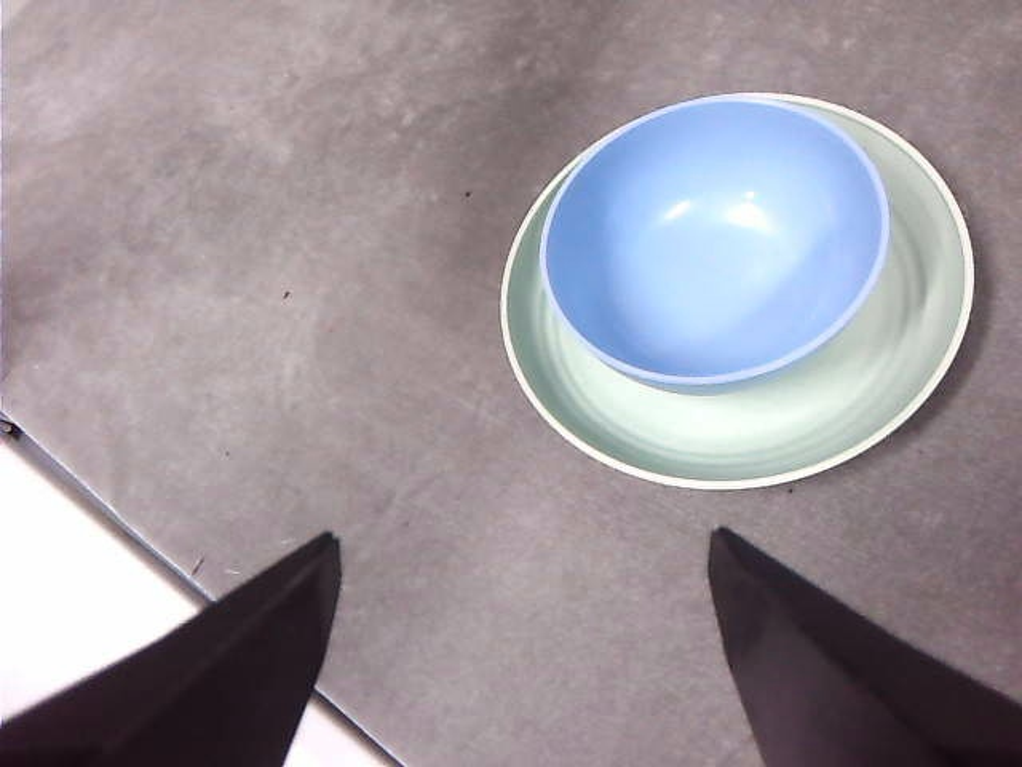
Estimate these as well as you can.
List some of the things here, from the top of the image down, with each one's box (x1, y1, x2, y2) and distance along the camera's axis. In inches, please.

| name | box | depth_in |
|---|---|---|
| light green plate | [501, 94, 972, 489] | 12.0 |
| blue bowl | [541, 96, 889, 390] | 14.2 |

